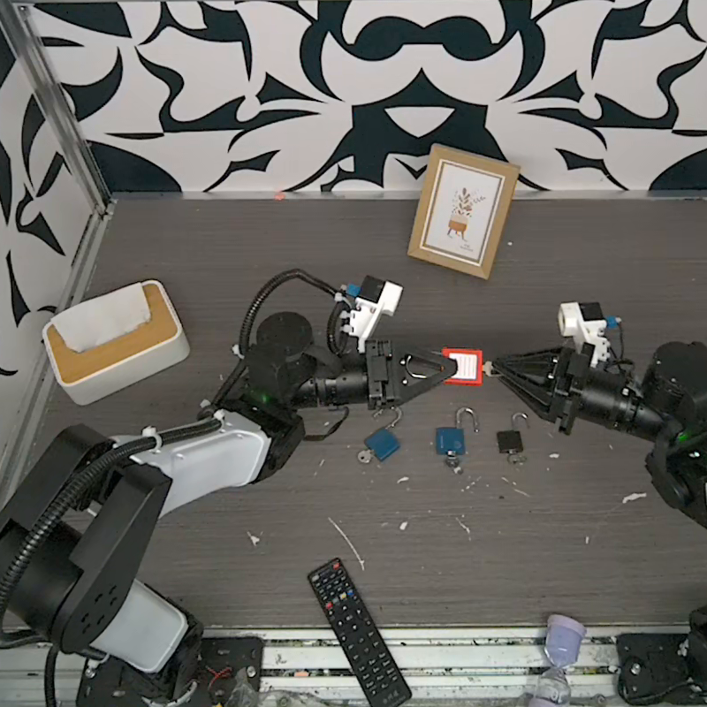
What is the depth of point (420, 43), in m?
1.068
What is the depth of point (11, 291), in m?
1.011
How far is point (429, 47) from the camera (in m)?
1.063
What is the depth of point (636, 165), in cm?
125.1
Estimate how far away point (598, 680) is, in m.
0.762
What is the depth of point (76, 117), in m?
1.150
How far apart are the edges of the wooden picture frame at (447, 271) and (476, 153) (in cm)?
19.8
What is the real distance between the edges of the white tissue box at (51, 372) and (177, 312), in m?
0.188
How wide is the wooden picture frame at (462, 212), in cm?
15.3
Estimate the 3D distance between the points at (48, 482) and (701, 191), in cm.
121.3
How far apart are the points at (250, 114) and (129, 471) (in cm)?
79.5
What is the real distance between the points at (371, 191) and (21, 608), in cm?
93.8
